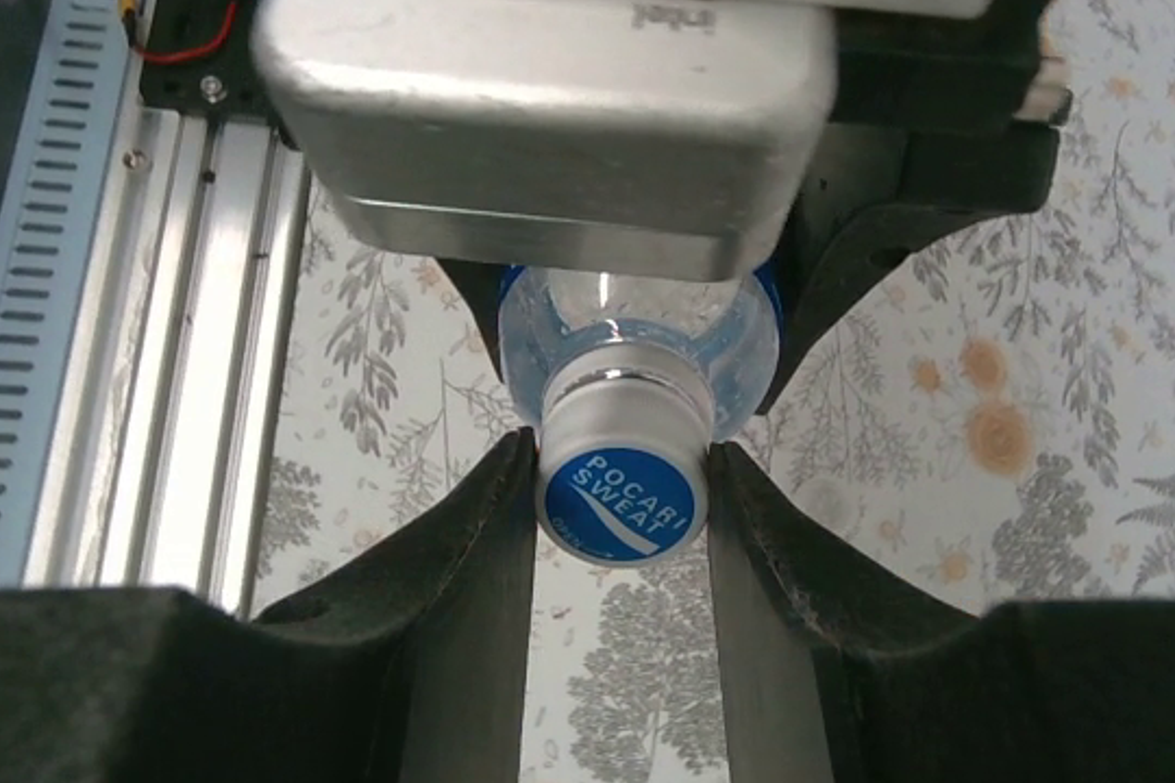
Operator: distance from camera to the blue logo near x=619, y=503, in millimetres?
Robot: 139 millimetres
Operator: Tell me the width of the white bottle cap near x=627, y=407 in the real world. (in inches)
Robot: 1 inch
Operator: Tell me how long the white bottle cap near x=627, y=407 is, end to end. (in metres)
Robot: 0.04 metres
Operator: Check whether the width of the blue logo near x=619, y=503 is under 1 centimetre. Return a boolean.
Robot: False
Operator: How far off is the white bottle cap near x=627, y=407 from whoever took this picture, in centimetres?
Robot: 14 centimetres
